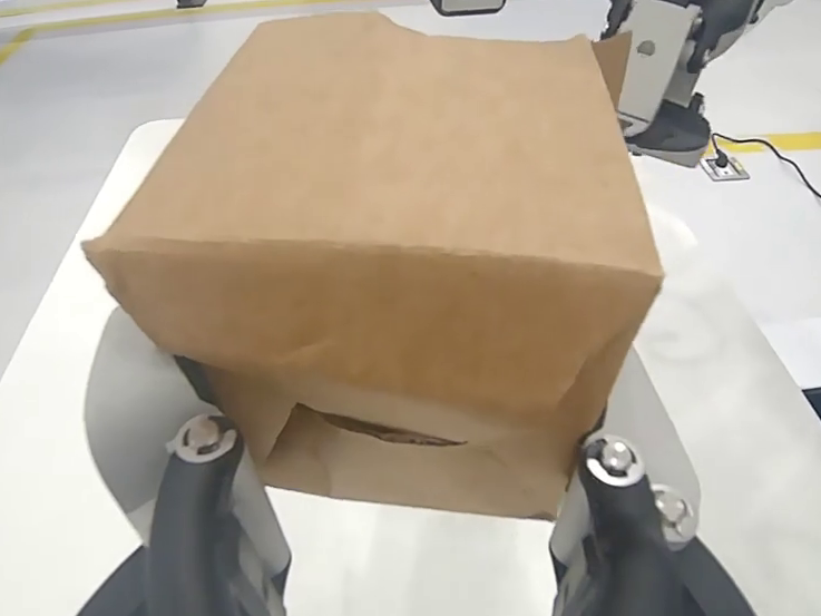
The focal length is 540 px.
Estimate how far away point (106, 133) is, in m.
1.899
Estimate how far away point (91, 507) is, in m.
0.326
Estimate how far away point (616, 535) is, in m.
0.080
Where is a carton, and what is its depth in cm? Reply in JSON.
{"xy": [383, 173], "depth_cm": 8.2}
